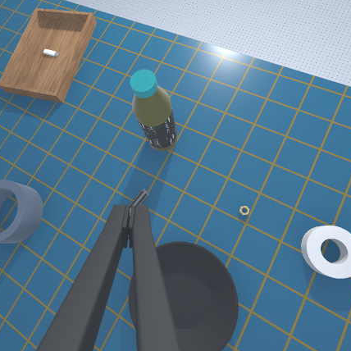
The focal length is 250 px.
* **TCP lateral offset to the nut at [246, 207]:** Right by 15.0 centimetres.
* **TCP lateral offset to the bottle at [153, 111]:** Right by 1.0 centimetres.
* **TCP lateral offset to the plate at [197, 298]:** Right by 7.2 centimetres.
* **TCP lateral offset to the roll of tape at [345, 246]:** Right by 26.2 centimetres.
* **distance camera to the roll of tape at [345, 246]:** 32.4 centimetres.
